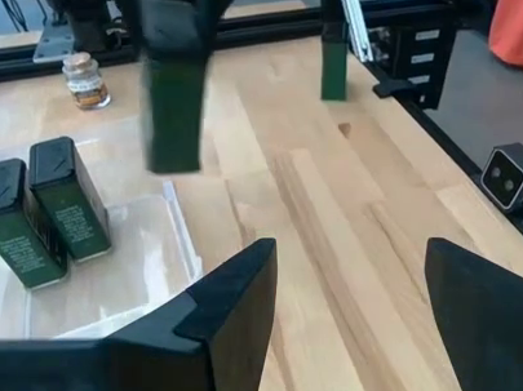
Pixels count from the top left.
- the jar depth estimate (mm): 501
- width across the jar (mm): 39
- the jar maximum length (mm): 64
